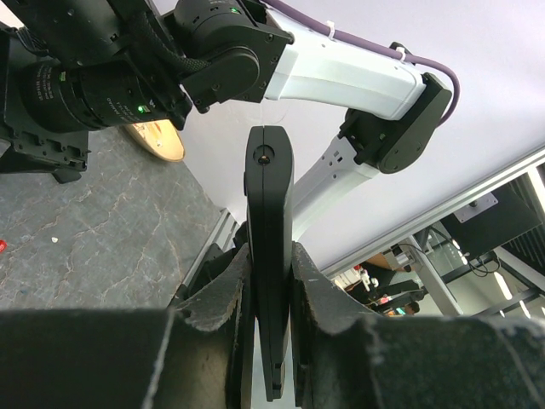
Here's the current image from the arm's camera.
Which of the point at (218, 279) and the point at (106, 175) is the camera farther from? point at (106, 175)
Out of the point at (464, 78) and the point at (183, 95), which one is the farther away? point at (464, 78)
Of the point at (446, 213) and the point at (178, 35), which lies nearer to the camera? point at (178, 35)
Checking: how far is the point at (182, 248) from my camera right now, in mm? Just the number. 564
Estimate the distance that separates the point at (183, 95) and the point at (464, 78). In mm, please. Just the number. 741
